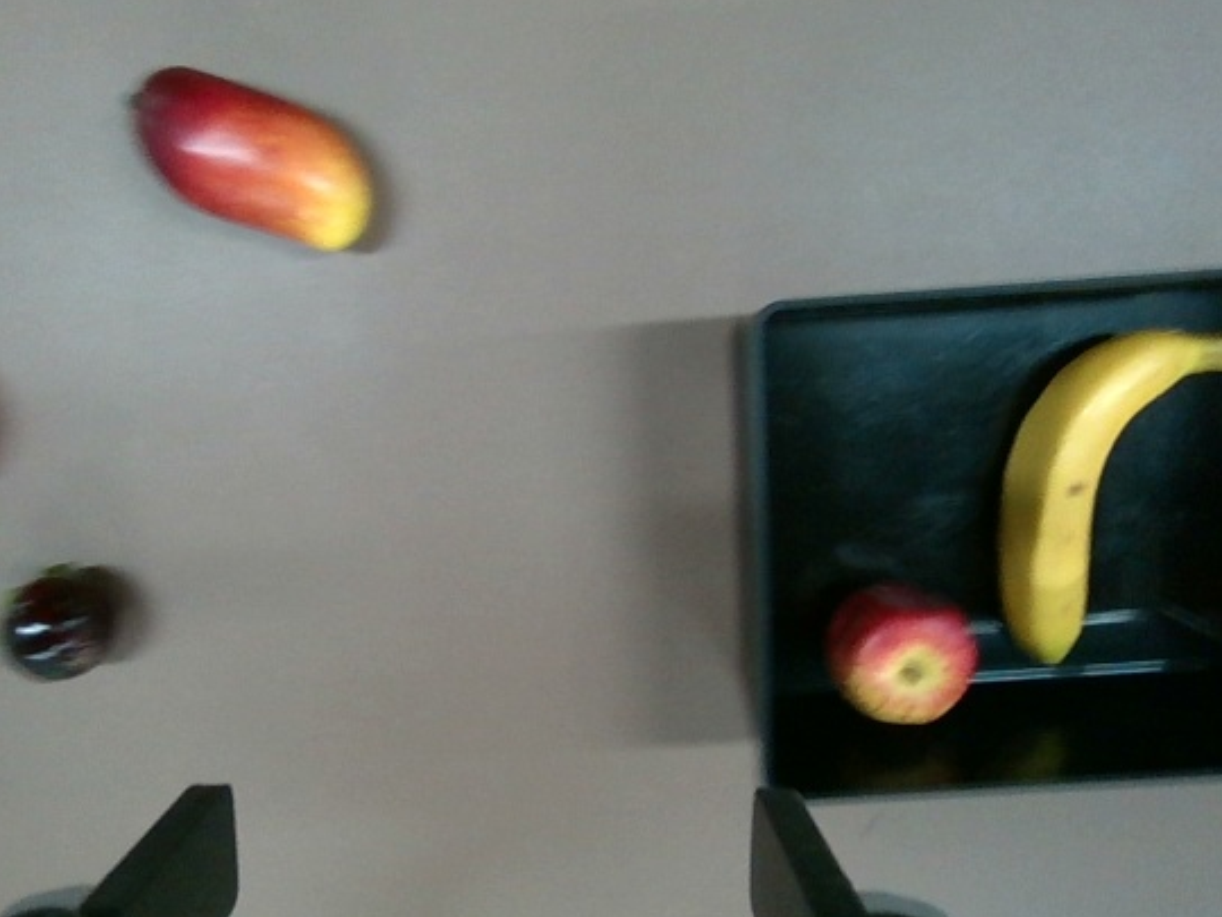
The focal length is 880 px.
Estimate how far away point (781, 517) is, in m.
0.497
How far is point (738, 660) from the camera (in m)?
0.520
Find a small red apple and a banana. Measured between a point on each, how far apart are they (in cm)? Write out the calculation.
Small red apple: pixel (899, 646), depth ≈ 44.4 cm
Banana: pixel (1066, 438), depth ≈ 44.0 cm
Offset in the image plane ≈ 13.5 cm
Depth offset = 44.4 − 44.0 = 0.4 cm
Total distance = √(offset in the image plane² + depth offset²) = √(13.5² + 0.4²) = 13.5 cm
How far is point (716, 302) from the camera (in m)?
0.471
